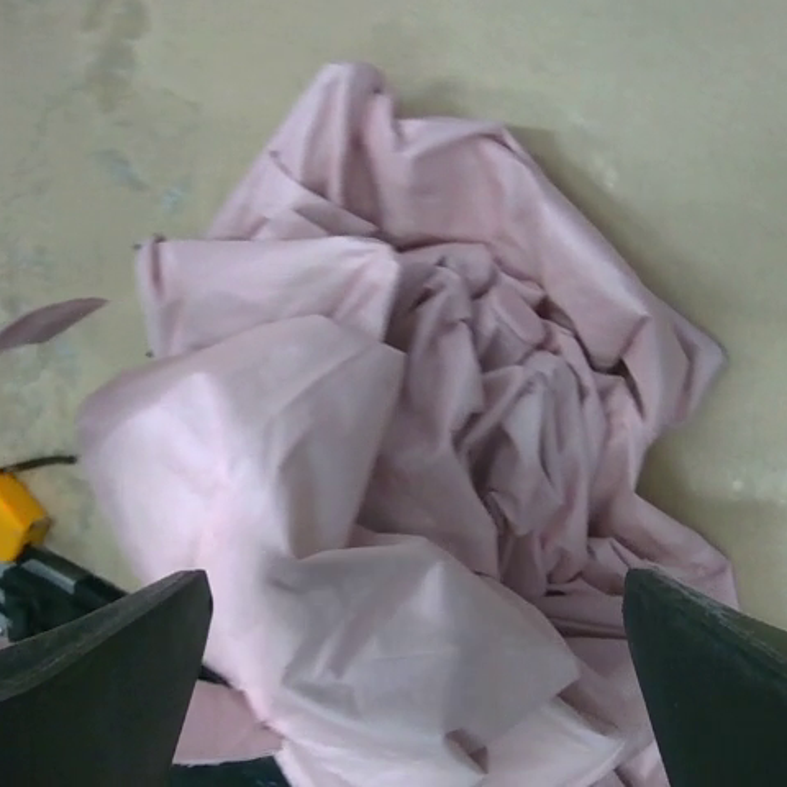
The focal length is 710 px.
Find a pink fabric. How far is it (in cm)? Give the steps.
Position in the image: (402, 402)
Opposite edges: (232, 681), (639, 284)
Span in the image = √((639 - 232)² + (681 - 284)²) = 569 px
Real span ≈ 15.6 cm
Depth = focal length × real span / span in the image = 710 × 15.6 / 569 = 19.5 cm
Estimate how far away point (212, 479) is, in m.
0.179
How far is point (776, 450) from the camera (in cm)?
24.0
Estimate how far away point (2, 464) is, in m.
0.491
